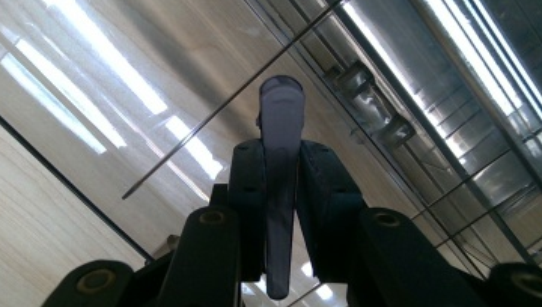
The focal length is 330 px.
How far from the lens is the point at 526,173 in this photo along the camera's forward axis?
19.3 cm

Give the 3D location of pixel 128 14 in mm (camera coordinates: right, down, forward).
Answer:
(-71, -69, 159)

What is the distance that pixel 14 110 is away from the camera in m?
0.17

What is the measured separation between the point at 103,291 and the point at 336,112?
0.15 metres

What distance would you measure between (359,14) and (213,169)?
0.11 metres

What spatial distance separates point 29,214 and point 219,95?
128mm

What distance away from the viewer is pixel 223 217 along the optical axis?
0.233ft

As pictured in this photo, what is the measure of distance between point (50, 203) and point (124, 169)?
0.05m

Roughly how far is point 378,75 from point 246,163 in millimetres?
118

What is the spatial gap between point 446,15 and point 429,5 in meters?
0.01

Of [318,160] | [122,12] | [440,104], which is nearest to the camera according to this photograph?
[318,160]

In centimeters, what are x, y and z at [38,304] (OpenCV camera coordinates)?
(-14.1, 9.2, 18.9)

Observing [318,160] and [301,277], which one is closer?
[318,160]

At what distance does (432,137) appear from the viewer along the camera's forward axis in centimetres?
18.5

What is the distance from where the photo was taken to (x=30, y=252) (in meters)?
0.18

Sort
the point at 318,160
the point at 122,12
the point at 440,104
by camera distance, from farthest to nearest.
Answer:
the point at 440,104 > the point at 122,12 > the point at 318,160

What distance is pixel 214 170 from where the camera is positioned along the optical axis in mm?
179

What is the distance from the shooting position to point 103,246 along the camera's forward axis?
0.18 metres

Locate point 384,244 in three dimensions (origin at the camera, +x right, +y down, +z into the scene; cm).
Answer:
(2.2, 1.7, 6.4)

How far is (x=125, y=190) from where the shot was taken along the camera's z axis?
0.584 feet

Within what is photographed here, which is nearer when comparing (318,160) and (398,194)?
(318,160)

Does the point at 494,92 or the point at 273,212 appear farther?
the point at 494,92

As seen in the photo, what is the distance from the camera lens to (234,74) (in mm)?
169
